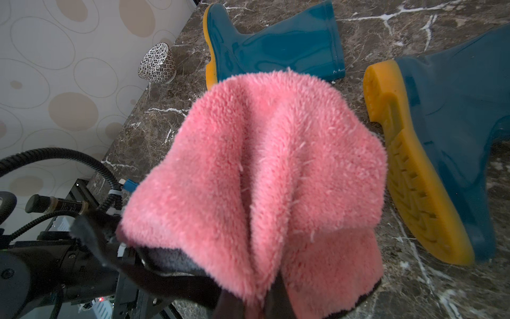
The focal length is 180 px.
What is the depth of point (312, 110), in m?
0.080
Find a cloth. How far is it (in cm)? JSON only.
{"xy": [262, 171], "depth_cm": 7.6}
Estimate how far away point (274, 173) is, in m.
0.074
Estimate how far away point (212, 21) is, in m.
0.412
